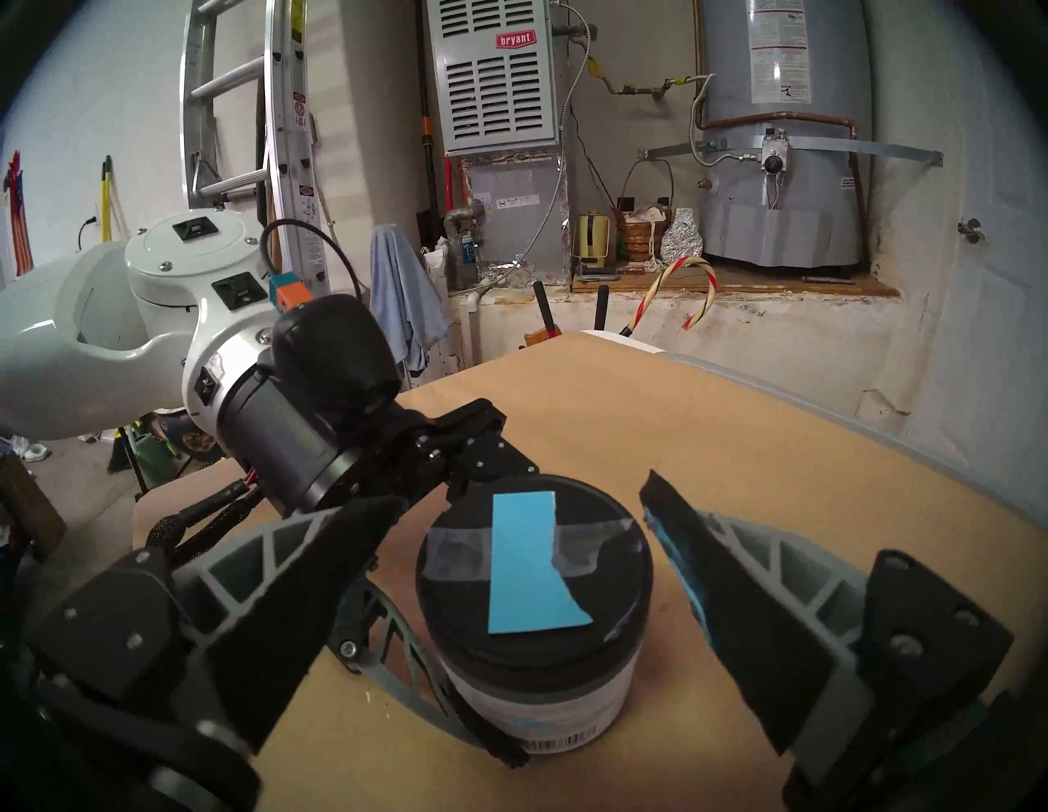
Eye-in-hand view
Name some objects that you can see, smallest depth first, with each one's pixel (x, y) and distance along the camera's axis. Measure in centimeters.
black lidded jar: [554, 690]; 9.0 cm
aluminum ladder: [287, 162]; 93.1 cm
gray water heater: [764, 56]; 99.3 cm
blue cloth towel: [407, 307]; 112.2 cm
brown wicker basket: [636, 236]; 146.5 cm

